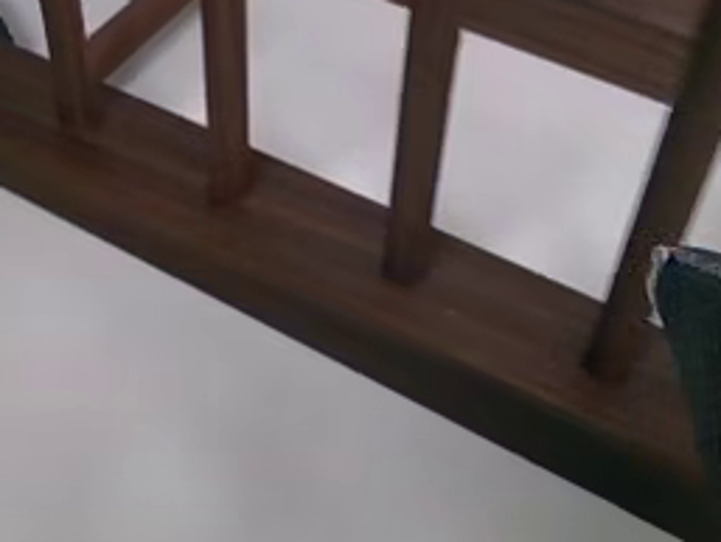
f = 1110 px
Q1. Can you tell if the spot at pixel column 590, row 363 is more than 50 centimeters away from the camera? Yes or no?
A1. no

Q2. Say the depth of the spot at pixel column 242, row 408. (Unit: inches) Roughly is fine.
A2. 8 inches

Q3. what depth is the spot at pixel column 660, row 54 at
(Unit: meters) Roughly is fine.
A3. 0.26 meters

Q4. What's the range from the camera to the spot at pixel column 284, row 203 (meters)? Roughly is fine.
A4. 0.22 meters

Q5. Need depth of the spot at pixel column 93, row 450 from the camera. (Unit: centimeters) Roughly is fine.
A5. 19 centimeters

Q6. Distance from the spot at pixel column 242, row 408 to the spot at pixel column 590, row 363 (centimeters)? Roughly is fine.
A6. 6 centimeters

